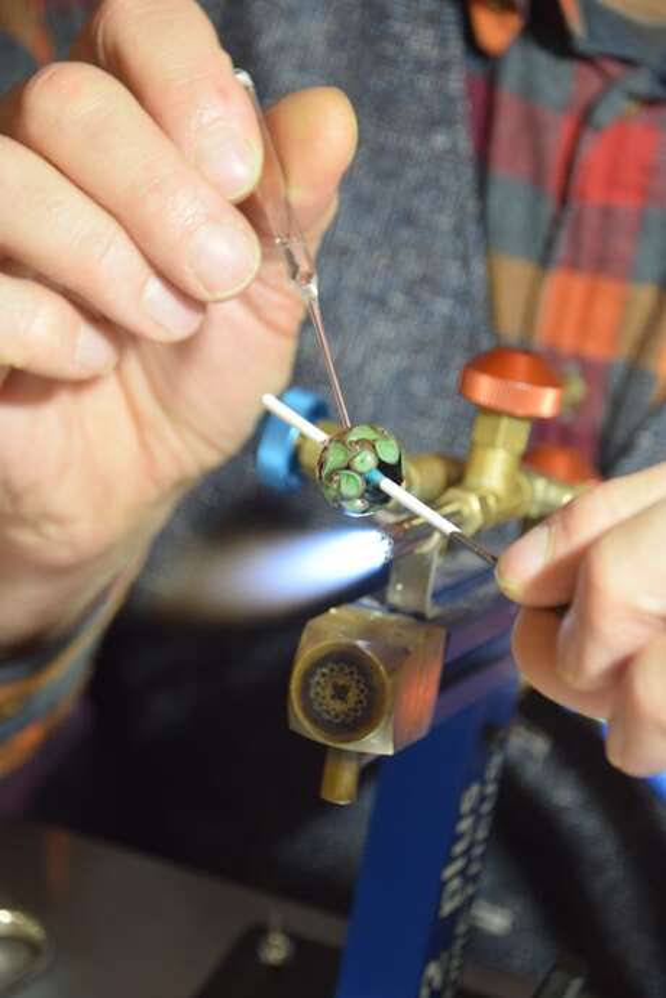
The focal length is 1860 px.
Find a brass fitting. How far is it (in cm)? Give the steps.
Position in the image: (364, 689)
Endpoints: (322, 794), (395, 613)
Apparent span = √((395 − 322)² + (794 − 613)²) = 195 px
True span ≈ 4.4 cm
Depth = focal length × true span / apparent span = 1860 × 4.4 / 195 = 42.0 cm
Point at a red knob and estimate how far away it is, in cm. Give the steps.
Position in the image: (513, 384)
Endpoints: (462, 372), (561, 395)
Apparent span = √((561 − 462)² + (395 − 372)²) = 102 px
True span ≈ 2.5 cm
Depth = focal length × true span / apparent span = 1860 × 2.5 / 102 = 45.6 cm
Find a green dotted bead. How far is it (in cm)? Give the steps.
Position in the image: (358, 466)
Endpoints: (336, 508), (381, 427)
Apparent span = √((381 − 336)² + (508 − 427)²) = 93 px
True span ≈ 2.1 cm
Depth = focal length × true span / apparent span = 1860 × 2.1 / 93 = 42.0 cm
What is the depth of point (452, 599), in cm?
46.0
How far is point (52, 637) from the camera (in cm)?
64.8
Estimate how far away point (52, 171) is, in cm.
48.4
